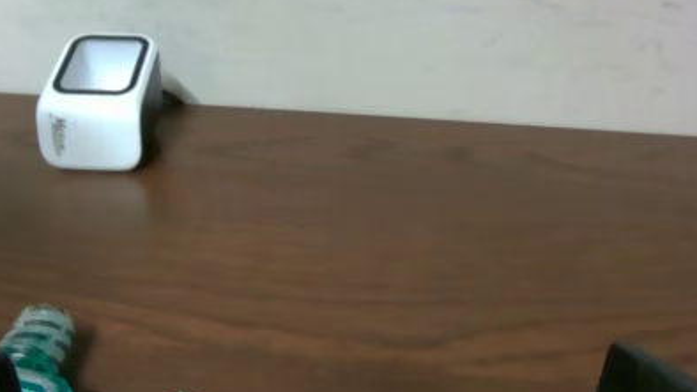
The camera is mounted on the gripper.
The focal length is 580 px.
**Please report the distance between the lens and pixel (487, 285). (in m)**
Somewhere near 0.387 m.

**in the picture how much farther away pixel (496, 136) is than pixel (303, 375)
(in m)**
I'd say 0.270 m.

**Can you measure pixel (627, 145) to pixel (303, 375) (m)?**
Estimated: 0.428 m.

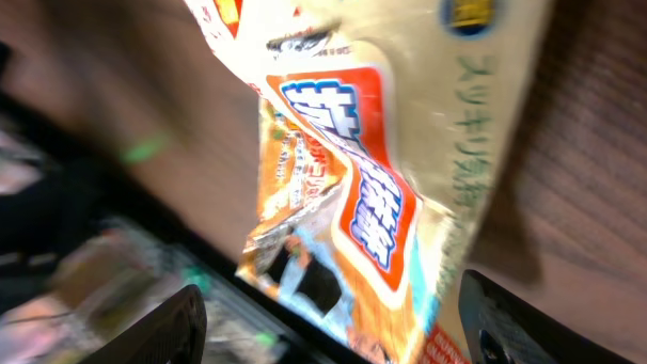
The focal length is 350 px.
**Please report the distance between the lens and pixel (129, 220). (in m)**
Somewhere near 0.315 m.

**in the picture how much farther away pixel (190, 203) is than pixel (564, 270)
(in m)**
I'd say 0.132 m.

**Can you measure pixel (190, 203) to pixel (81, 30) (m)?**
Estimated: 0.140 m.

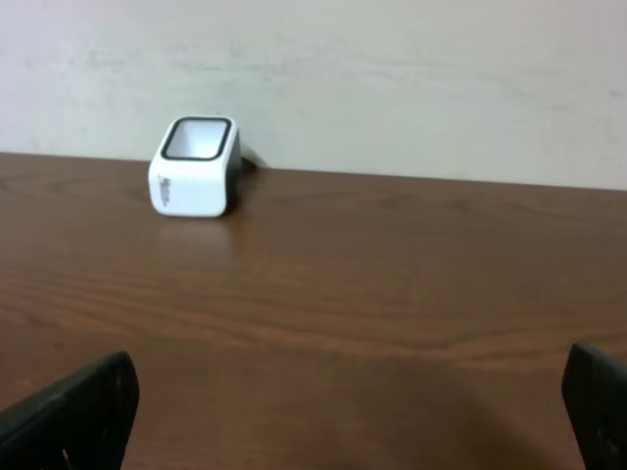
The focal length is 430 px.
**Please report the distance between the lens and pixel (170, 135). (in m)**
Somewhere near 0.507 m.

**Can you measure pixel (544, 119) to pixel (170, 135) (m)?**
Estimated: 0.457 m.

